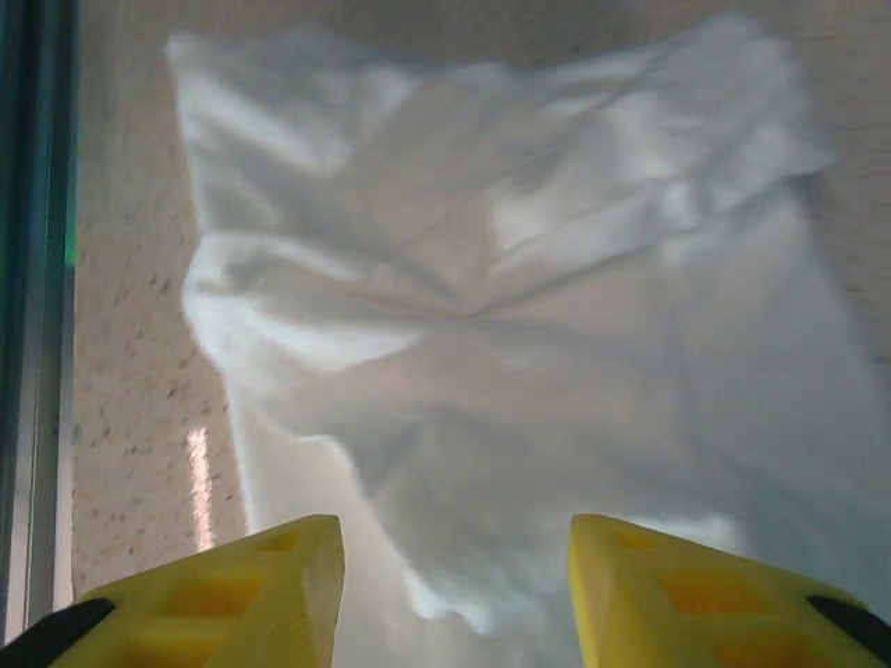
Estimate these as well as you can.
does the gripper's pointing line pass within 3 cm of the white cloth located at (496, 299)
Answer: yep
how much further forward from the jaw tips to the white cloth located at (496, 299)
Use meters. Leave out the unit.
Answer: 0.12
